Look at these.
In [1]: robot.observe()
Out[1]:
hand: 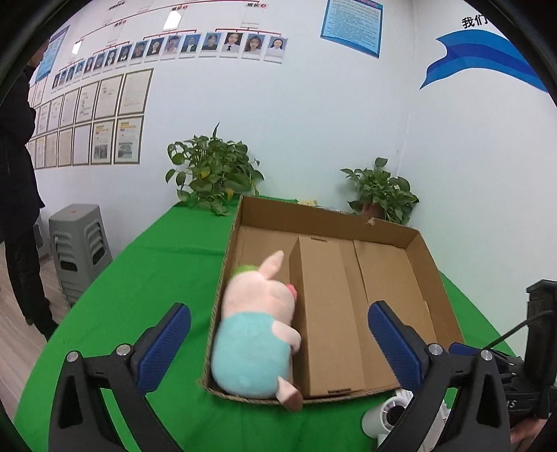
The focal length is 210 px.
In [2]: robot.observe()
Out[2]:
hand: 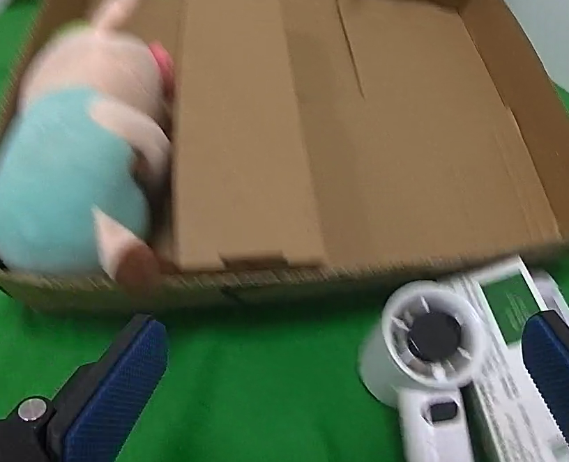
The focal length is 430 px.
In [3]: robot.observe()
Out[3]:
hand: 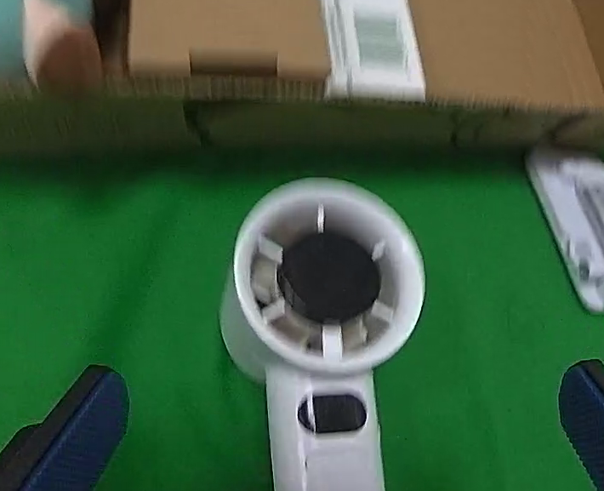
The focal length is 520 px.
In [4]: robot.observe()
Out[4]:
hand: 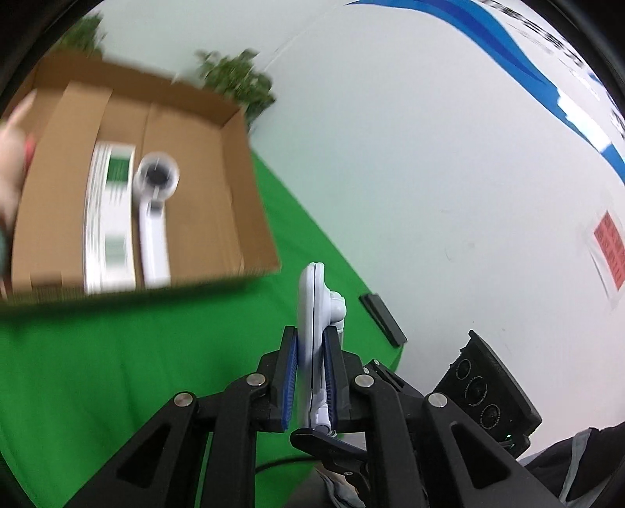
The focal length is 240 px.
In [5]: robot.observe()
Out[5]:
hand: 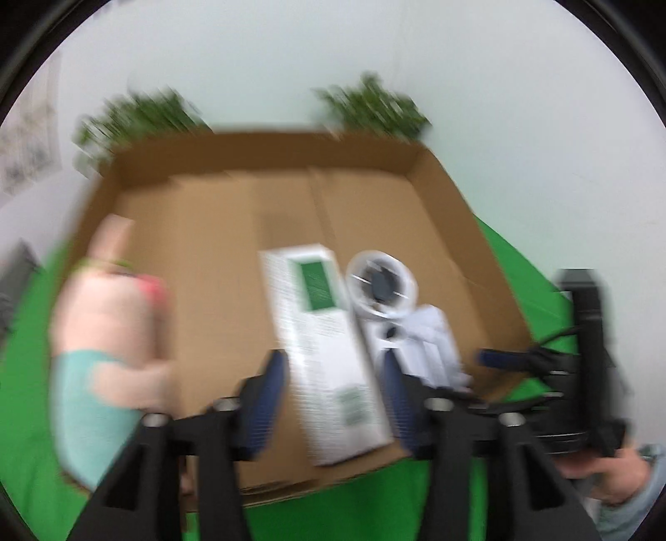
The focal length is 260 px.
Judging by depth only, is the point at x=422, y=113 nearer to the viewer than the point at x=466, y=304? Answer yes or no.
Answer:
no
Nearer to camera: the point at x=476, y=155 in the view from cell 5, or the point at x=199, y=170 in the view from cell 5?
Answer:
point at x=199, y=170 in the view from cell 5
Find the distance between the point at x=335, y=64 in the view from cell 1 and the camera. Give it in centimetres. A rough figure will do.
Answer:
99
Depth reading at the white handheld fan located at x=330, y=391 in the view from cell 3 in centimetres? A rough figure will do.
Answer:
15
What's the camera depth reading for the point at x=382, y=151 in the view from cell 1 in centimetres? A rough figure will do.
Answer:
123
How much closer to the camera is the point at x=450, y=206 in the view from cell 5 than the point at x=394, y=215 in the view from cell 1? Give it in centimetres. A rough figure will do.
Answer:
77
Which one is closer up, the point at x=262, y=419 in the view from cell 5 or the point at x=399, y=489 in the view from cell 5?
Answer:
point at x=262, y=419 in the view from cell 5
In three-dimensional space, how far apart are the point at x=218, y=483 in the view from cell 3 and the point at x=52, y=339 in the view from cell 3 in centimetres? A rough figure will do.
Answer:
8
